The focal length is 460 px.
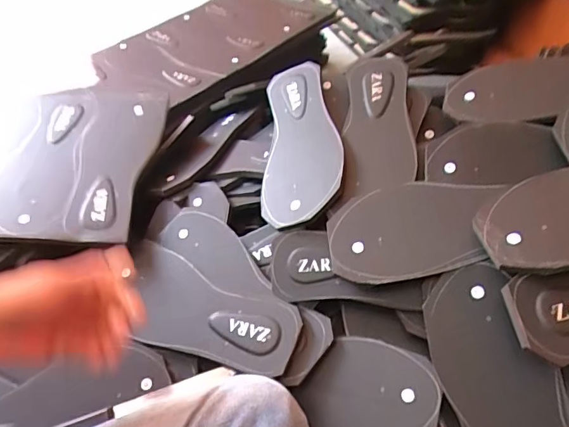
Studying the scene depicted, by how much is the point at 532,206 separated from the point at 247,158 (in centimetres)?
34.9

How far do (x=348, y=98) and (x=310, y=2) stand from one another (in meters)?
0.516

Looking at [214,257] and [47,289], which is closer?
[47,289]

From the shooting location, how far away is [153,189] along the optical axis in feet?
2.038

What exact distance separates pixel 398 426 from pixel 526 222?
215 millimetres

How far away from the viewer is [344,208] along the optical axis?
48.5cm

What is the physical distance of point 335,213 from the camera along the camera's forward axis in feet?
1.587

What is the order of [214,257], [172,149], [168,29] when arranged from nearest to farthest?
[214,257]
[172,149]
[168,29]

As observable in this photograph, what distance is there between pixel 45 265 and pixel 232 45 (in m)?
0.620

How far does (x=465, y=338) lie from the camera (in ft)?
1.367

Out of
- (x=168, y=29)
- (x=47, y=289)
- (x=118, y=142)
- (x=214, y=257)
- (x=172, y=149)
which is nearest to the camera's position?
(x=47, y=289)

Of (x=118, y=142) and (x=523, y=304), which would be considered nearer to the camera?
(x=523, y=304)

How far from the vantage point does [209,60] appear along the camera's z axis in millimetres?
898

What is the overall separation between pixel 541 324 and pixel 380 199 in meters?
0.184

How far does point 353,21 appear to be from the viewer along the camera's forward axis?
1.058 meters

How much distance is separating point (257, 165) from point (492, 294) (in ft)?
1.059

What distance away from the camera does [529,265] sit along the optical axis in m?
0.379

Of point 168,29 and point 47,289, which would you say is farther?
point 168,29

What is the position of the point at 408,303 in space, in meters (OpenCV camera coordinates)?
(0.122, 0.089, 0.452)

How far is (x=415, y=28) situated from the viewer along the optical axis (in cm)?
89.5

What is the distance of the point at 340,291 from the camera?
1.540 feet

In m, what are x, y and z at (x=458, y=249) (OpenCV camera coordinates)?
(0.165, 0.035, 0.434)

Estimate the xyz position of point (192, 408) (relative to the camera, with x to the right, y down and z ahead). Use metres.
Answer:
(-0.076, 0.161, 0.379)
